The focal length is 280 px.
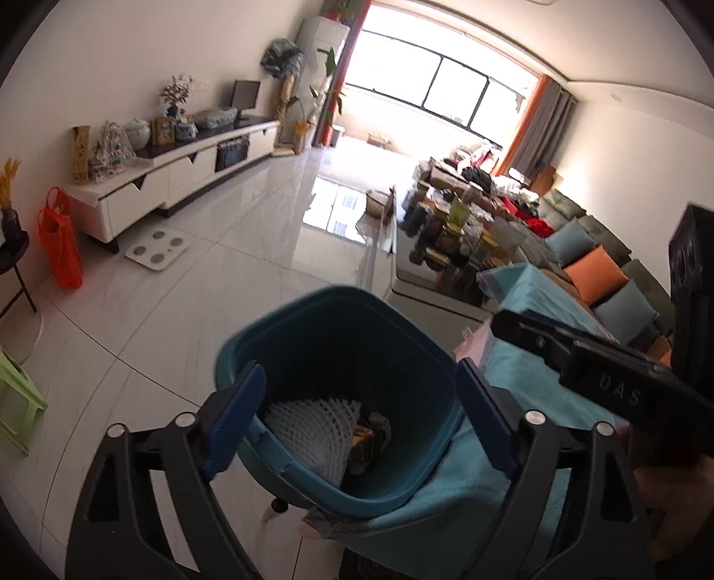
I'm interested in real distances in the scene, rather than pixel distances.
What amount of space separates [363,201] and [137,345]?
6.643ft

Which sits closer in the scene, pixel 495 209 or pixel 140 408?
pixel 140 408

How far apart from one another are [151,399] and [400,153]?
5.053 metres

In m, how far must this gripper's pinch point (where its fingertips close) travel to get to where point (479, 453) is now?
0.103

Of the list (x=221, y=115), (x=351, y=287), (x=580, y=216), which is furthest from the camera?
(x=580, y=216)

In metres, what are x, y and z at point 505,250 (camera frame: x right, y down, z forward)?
(0.628, -0.165, 1.051)

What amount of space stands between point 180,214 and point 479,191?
76.73 inches

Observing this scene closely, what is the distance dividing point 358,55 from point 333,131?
193.2 cm

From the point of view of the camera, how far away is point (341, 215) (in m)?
1.963

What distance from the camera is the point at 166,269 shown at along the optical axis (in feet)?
3.383

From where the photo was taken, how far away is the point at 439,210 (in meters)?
1.062

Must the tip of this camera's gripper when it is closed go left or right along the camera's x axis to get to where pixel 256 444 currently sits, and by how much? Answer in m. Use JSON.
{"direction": "left", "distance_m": 0.060}

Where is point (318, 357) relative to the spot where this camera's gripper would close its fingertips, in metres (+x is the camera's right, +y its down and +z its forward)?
(-0.048, 0.046, 0.182)

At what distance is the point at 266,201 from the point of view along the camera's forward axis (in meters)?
1.804

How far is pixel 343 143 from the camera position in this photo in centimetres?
397.0

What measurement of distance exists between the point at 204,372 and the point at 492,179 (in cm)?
316.9

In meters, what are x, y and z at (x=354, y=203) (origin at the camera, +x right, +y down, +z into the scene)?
(-0.038, -0.705, 2.208)

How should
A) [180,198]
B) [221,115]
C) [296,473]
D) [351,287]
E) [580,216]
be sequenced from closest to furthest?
[296,473] → [351,287] → [180,198] → [221,115] → [580,216]

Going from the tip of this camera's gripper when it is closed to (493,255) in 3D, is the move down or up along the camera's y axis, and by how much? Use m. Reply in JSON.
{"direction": "up", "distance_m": 0.174}

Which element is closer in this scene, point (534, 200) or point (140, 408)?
point (140, 408)

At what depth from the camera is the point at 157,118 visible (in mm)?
1046

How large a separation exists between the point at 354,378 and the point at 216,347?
0.745 metres

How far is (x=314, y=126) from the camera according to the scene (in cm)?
298.5

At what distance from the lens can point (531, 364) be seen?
215 millimetres

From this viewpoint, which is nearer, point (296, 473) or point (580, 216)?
point (296, 473)

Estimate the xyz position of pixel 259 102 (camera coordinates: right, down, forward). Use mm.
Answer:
(-1072, -2002, 2307)

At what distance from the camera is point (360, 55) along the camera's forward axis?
3537 millimetres
